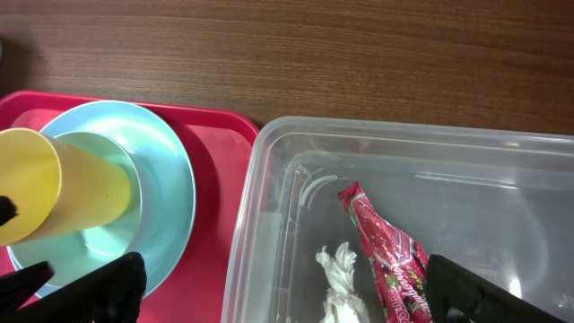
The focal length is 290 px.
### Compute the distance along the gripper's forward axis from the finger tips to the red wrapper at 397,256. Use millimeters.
93 millimeters

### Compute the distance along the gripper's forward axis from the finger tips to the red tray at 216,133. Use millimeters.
180 millimeters

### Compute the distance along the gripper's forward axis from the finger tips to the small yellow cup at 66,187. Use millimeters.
84 millimeters

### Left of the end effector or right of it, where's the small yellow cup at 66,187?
Left

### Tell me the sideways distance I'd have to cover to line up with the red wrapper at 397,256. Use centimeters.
Right: 8.3 centimeters

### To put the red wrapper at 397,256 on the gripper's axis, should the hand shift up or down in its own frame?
Down

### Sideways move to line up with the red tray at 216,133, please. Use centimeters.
Left: 6.3 centimeters

